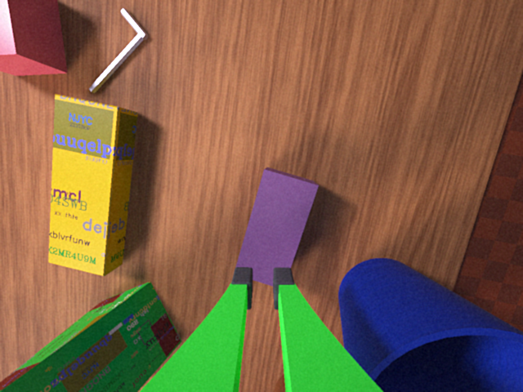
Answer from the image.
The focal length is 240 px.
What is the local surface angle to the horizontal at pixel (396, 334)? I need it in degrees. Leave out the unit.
82
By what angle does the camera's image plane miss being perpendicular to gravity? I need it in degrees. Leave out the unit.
11
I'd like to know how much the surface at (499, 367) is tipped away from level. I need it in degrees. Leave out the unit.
81
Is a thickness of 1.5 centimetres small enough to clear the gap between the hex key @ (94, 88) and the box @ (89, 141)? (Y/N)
N
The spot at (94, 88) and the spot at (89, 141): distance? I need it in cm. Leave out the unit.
4.3
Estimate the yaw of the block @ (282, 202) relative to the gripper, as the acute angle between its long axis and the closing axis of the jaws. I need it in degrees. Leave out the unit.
74
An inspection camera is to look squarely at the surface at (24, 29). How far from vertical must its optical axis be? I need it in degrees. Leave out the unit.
90
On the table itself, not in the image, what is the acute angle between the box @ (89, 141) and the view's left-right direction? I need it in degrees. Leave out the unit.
79
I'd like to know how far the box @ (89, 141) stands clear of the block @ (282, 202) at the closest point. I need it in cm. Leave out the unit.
9.6
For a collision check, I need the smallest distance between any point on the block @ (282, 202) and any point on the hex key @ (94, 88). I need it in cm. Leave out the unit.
12.3
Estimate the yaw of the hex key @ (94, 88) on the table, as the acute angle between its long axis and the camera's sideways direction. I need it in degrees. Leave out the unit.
40
